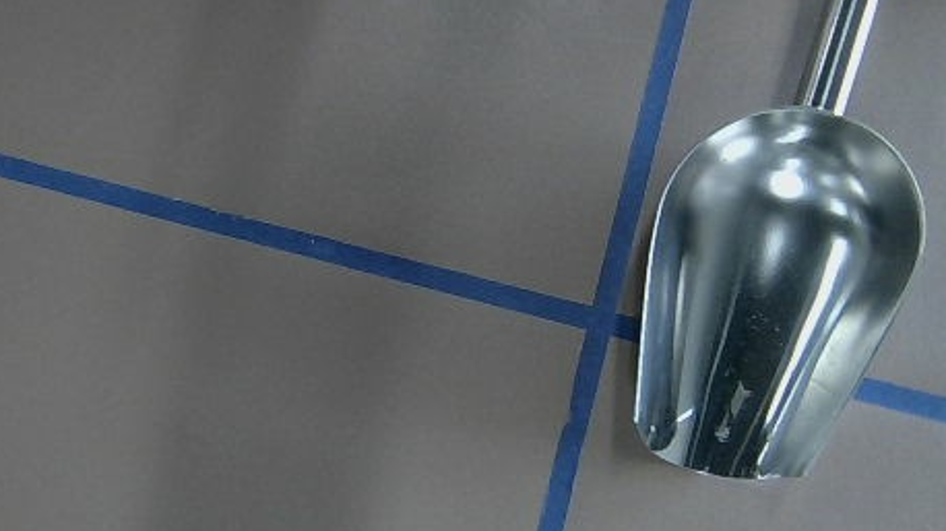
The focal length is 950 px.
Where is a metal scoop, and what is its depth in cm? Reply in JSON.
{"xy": [777, 296], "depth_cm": 36.6}
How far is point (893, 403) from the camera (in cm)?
38.9
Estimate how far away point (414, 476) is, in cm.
39.7
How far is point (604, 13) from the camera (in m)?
0.415
